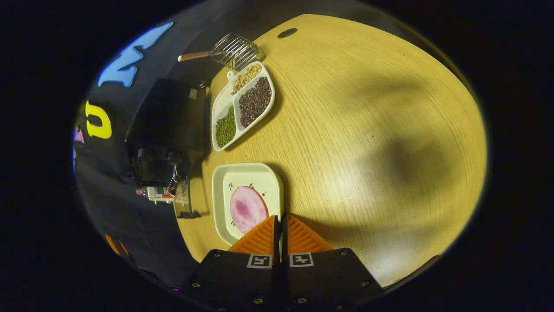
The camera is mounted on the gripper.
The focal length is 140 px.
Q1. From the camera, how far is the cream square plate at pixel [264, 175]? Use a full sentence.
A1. Along the camera's viewing axis, the cream square plate at pixel [264, 175] is 6.5 in out.

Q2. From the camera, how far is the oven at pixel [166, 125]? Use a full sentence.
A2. Along the camera's viewing axis, the oven at pixel [166, 125] is 8.1 in out.

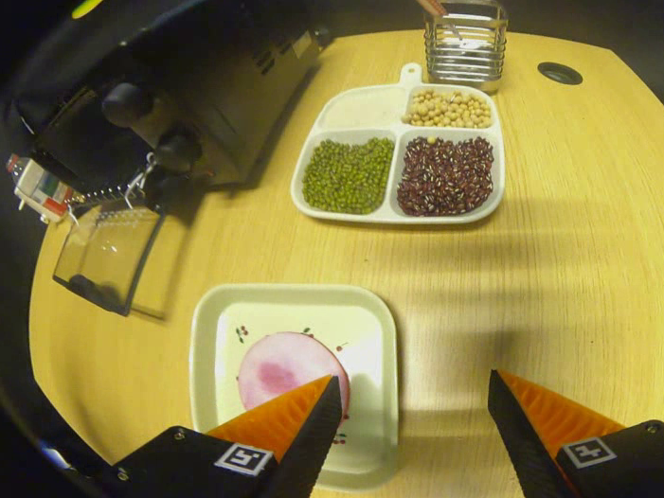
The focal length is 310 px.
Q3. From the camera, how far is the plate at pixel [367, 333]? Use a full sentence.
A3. Along the camera's viewing axis, the plate at pixel [367, 333] is 7.0 in out.

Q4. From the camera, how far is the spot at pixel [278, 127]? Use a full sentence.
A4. Along the camera's viewing axis, the spot at pixel [278, 127] is 11.7 in out.

